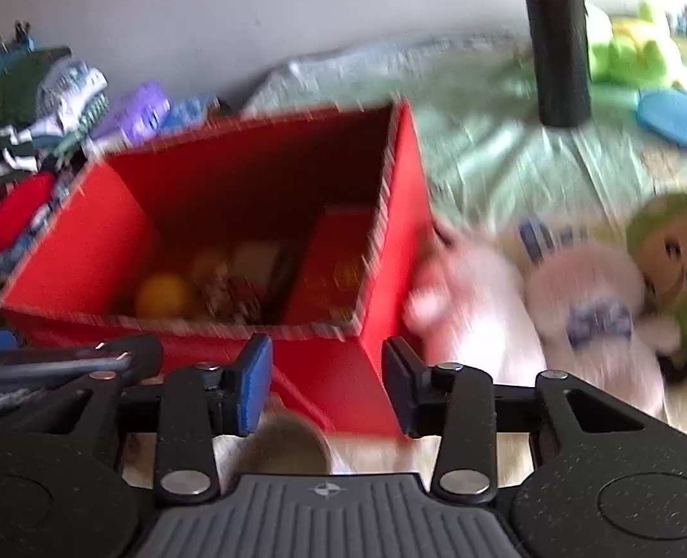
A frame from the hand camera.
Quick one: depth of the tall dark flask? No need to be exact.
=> 36 cm
